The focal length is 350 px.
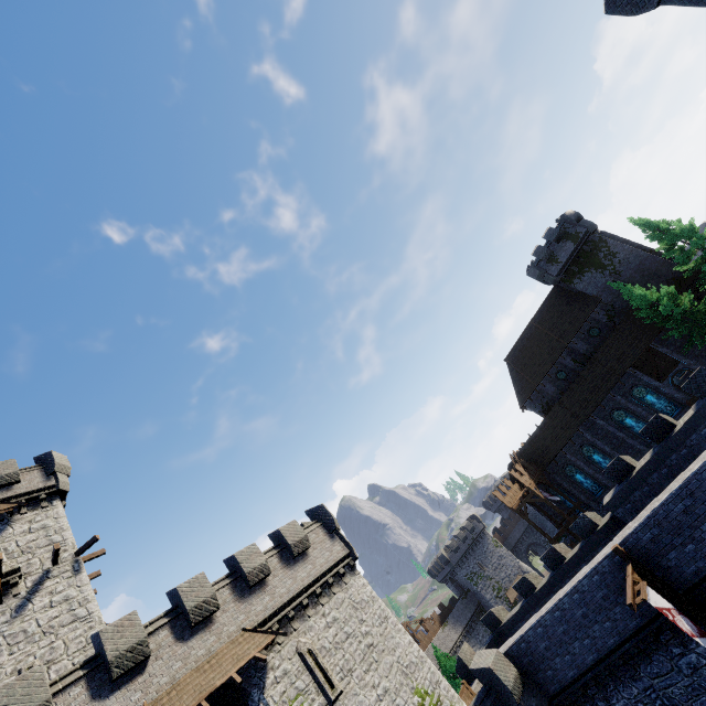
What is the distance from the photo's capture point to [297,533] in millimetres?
21094

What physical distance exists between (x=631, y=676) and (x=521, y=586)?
22.2 ft

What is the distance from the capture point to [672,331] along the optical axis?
30781 millimetres

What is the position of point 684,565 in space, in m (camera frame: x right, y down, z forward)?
(14.01, 8.97, 14.91)

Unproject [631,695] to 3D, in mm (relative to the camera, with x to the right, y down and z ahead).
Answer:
(13130, 16147, 16641)

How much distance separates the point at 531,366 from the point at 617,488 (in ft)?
87.9

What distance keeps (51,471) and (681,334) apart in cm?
5049

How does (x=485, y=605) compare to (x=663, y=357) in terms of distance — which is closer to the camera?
(x=663, y=357)

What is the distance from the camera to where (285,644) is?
659 inches

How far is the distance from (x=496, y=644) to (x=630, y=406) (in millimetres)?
25918

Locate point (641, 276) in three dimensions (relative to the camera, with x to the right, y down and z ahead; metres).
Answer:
(30.26, -8.04, 37.03)

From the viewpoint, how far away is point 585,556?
67.3ft

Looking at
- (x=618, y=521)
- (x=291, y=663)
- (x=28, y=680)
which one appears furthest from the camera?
(x=618, y=521)

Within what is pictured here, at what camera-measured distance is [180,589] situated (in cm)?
1609

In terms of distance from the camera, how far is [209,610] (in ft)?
52.6

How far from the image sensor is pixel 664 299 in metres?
31.1

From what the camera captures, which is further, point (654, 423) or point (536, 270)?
point (536, 270)

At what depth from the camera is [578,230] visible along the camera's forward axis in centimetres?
3969

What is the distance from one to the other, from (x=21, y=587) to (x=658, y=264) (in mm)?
56227

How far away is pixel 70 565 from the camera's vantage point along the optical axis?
67.3 ft

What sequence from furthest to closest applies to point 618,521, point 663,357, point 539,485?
point 539,485, point 663,357, point 618,521

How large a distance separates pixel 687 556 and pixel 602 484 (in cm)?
2644
